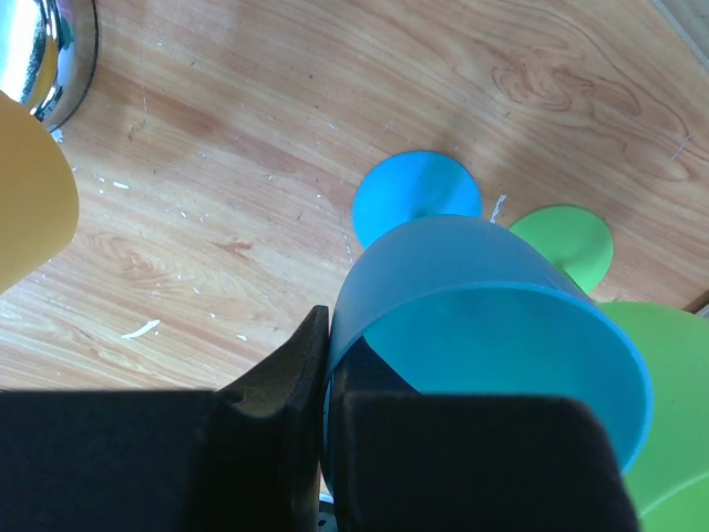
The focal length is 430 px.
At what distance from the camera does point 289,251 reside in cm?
26.9

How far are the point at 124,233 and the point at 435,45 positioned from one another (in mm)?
209

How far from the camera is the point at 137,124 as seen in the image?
23.3 centimetres

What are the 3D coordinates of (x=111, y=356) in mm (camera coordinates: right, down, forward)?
(-176, 68, 314)

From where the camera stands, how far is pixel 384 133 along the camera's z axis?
9.18 inches

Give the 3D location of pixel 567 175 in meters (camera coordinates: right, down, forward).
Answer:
(0.123, -0.049, 0.242)

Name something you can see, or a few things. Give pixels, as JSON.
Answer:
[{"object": "blue wine glass", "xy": [487, 321]}]

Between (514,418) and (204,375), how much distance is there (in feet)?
1.055

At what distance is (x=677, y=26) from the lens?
0.667ft

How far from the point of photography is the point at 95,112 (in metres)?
0.230

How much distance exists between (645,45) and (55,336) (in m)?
0.402

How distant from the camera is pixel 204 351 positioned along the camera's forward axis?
31.0 centimetres

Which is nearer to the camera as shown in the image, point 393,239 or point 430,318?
point 393,239

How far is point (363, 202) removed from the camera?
0.251 metres

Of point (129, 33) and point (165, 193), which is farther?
point (165, 193)

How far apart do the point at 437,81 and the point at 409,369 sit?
0.486 ft

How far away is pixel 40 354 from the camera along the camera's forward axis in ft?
1.033

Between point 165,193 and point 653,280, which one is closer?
point 165,193
